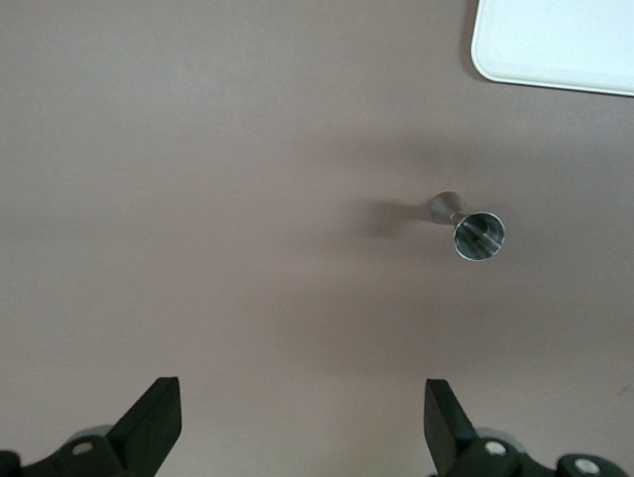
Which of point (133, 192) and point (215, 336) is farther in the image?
point (215, 336)

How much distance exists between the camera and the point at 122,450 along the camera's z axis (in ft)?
0.374

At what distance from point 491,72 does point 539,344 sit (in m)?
0.355

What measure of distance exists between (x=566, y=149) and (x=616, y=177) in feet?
0.240

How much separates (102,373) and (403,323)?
408 millimetres

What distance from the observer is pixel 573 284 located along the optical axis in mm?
521

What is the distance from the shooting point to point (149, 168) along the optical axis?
48.0 cm

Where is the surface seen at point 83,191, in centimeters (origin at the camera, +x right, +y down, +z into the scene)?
(-27.1, -5.4, 48.7)

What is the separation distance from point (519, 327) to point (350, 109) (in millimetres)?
357

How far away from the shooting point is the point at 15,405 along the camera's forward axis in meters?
0.573

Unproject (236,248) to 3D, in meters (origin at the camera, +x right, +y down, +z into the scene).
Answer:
(-0.097, 0.012, 0.508)

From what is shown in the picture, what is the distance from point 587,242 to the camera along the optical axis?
50.5 centimetres

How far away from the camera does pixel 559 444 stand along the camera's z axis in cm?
59.5

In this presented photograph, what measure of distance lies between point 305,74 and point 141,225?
0.258 metres

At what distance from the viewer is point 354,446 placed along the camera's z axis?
1.953ft

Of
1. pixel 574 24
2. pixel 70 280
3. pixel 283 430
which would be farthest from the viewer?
pixel 283 430

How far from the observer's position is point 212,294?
0.525m

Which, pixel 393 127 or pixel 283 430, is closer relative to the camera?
pixel 393 127

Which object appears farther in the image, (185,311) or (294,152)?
(185,311)

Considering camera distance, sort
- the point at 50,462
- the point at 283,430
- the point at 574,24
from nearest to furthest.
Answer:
the point at 50,462 < the point at 574,24 < the point at 283,430

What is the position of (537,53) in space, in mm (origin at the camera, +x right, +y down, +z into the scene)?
(238, -199, 441)

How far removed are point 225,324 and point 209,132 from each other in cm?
24.0

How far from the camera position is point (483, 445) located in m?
0.104
